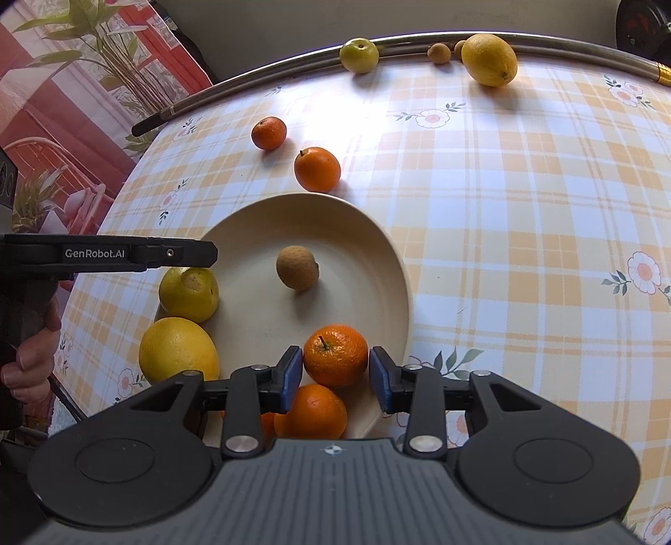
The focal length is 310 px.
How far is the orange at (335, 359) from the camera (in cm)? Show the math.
Physical size ≈ 2.8 cm
Opposite edges: (335, 324), (335, 387)
Size in the image = 387 - 324 = 63 px
Distance = focal length × physical size / size in the image = 310 × 2.8 / 63 = 13.8 cm
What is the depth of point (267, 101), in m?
0.37
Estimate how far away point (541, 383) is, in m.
0.14
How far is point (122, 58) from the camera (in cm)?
57.0
